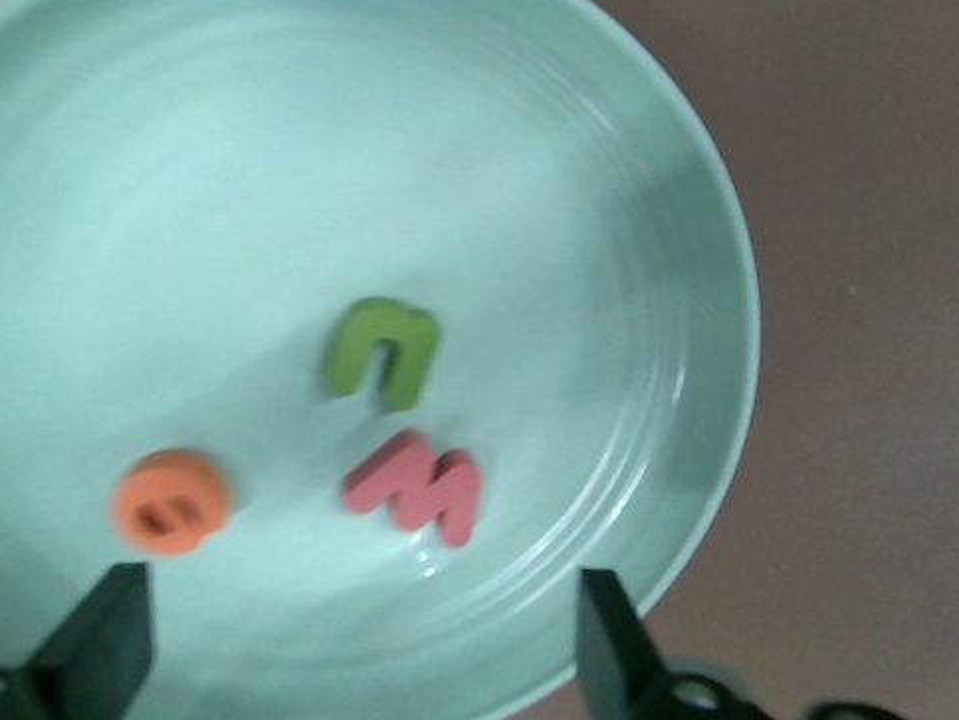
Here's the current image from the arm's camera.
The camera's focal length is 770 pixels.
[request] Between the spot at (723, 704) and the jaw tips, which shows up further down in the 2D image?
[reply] The spot at (723, 704)
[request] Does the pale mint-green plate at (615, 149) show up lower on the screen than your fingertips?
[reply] No
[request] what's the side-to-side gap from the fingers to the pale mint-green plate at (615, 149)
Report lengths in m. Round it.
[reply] Right: 0.05 metres
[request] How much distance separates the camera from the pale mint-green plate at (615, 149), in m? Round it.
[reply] Roughly 0.17 metres
